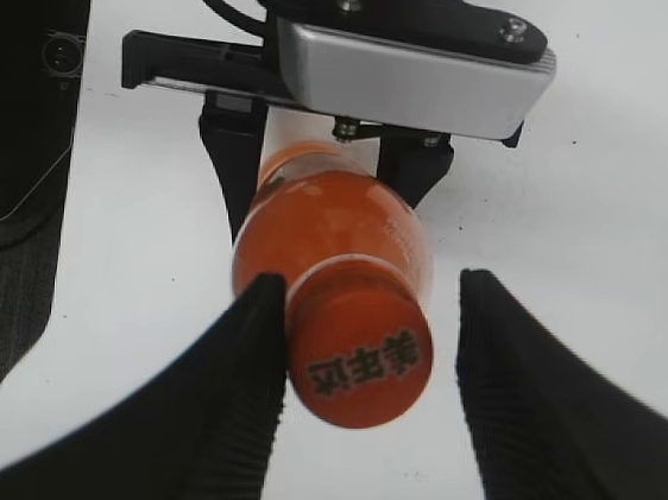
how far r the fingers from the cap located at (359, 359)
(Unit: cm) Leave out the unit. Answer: 1.2
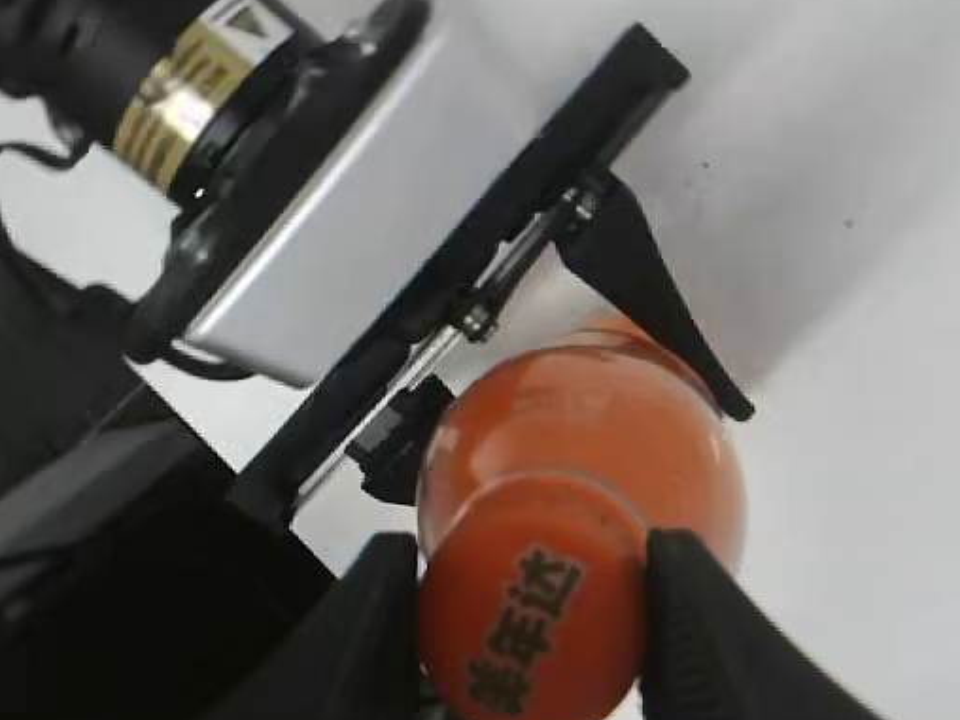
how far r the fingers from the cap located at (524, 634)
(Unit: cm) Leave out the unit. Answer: 0.9
